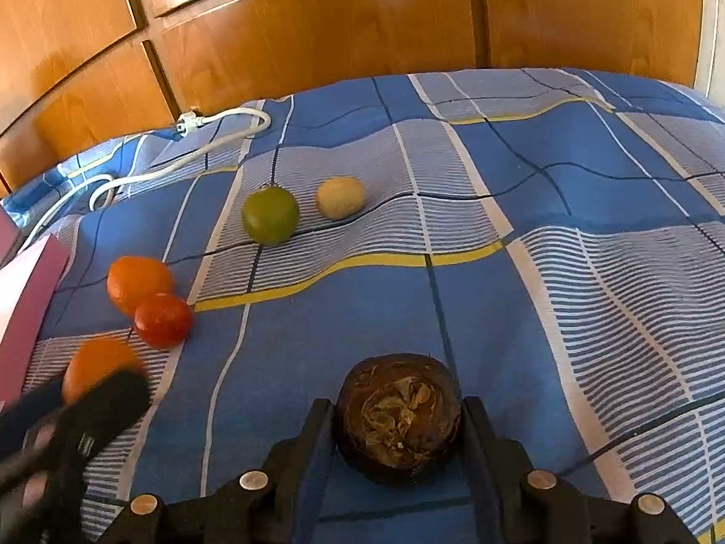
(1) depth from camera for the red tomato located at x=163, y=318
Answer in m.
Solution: 0.153 meters
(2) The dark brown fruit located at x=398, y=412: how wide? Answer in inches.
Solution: 1.5 inches
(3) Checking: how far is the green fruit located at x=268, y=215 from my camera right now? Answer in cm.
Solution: 19.1 centimeters
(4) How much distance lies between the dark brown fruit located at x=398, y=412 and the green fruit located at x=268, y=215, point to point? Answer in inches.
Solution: 5.3 inches
